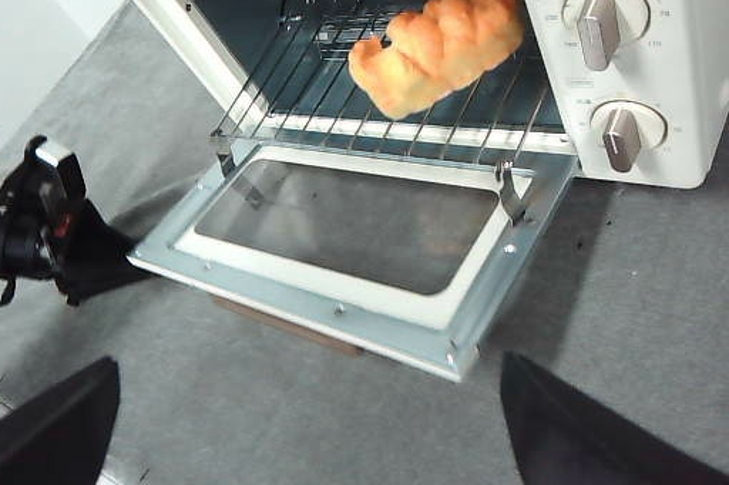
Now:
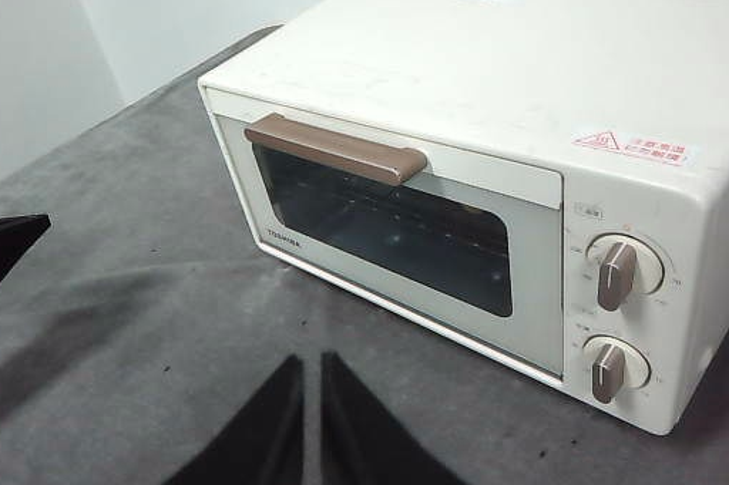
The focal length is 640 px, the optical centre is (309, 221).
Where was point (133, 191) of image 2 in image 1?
[118, 125]
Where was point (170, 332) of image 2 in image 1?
hidden
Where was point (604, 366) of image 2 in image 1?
[614, 133]
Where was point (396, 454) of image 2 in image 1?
on the gripper
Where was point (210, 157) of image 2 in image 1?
[181, 66]
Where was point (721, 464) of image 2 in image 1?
out of view
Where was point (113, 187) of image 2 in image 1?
[99, 128]
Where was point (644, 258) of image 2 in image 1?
out of view
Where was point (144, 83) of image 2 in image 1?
[105, 18]
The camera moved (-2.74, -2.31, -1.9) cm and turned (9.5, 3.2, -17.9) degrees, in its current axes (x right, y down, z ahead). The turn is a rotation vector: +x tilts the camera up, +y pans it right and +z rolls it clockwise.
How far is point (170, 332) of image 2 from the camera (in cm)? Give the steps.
In image 1: hidden, so can't triangulate
Depth by eye ≈ 57.7 cm
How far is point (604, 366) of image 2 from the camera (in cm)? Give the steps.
In image 1: (614, 133)
Lens distortion: small
With the camera's turn undone = (614, 133) rotated by (-9.5, -3.2, 17.9) degrees = (568, 329)
Parallax in y = 329 - 366 = -37 px
Pixels from centre = 329 - 221 = 108 px
Depth = (focal length * move down - pixels from centre * move ahead) / parallax = (640 * (-2.31) - 108 * (-1.9)) / (-37) = (-1478.4 - (-205.2)) / (-37) = -1273.2 / (-37) = 34.4 cm
